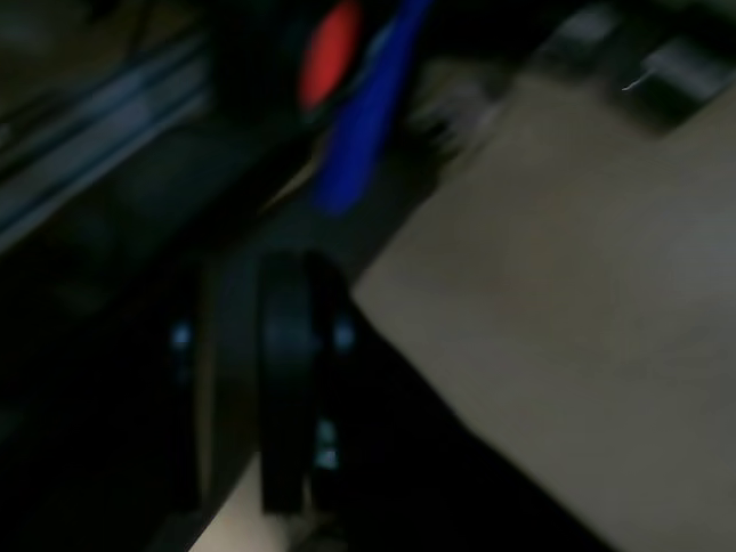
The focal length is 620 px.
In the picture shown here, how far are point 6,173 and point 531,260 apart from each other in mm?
908

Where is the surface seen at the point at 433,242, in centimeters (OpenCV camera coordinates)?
(11.2, -5.9, 119.7)

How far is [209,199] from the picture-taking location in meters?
0.604

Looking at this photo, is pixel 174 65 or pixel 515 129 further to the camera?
pixel 515 129

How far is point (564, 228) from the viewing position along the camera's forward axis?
1.071 m

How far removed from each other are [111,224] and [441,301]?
0.829 meters

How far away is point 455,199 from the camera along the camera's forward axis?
3.677 feet

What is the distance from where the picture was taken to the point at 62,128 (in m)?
0.407

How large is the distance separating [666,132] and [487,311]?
0.436m

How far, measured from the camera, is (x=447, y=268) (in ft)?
3.985

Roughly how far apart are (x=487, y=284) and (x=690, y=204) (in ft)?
1.129

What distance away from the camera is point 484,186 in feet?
3.558

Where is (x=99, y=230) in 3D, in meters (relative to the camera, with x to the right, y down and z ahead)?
(-0.241, -0.041, 0.529)

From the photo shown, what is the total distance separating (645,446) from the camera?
48.80 inches

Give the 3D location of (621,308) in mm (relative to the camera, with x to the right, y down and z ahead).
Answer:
(404, 58, 1110)

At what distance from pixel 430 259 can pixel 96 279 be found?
79.9cm

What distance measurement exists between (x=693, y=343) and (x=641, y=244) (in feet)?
0.632

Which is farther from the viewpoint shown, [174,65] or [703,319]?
[703,319]

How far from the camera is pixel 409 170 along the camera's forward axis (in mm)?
840

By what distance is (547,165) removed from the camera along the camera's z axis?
1.022m
